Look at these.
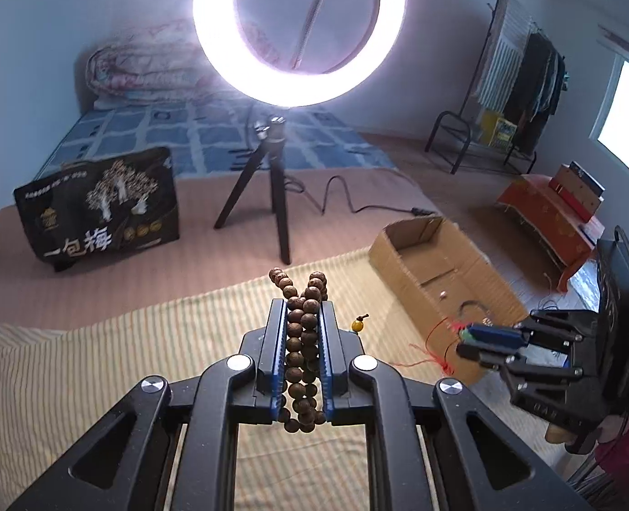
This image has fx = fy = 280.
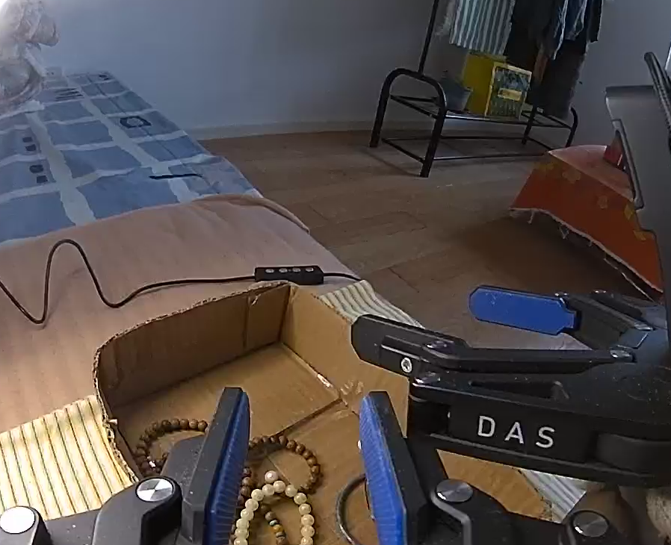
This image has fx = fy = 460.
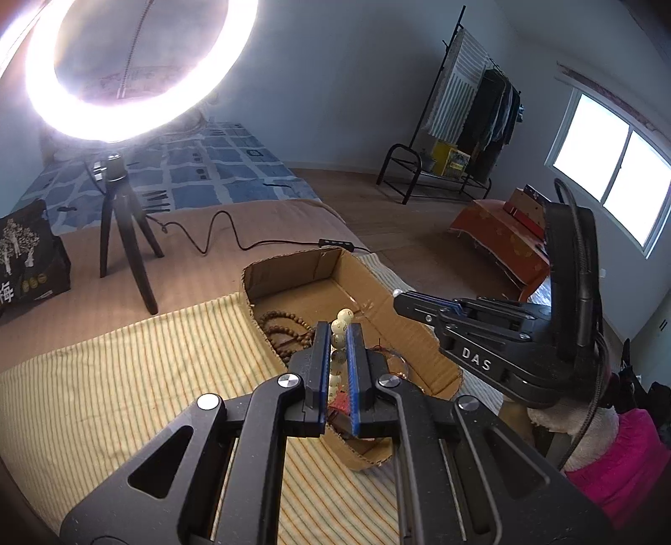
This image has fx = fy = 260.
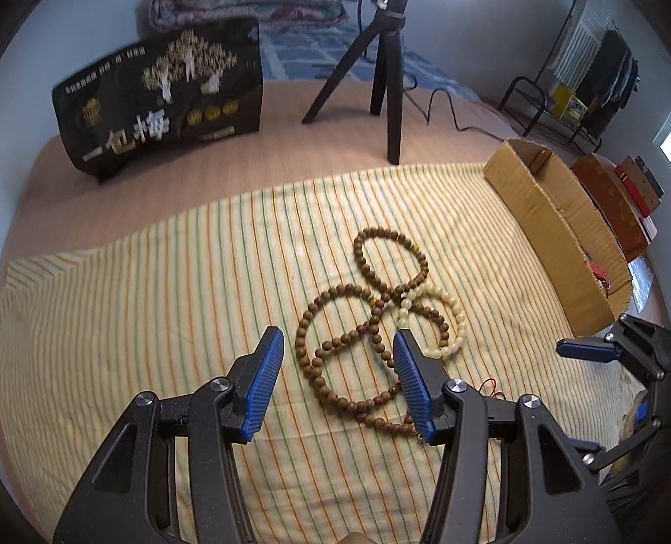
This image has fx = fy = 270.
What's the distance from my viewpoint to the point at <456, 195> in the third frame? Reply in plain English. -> 2612mm from the camera.
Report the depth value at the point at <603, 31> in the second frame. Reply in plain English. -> Approximately 2336mm.
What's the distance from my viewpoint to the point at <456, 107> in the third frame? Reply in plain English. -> Roughly 1581mm.
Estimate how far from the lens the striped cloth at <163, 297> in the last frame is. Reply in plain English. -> 165mm or so.
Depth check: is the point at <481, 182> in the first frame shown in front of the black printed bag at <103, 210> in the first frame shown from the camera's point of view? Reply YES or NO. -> NO.
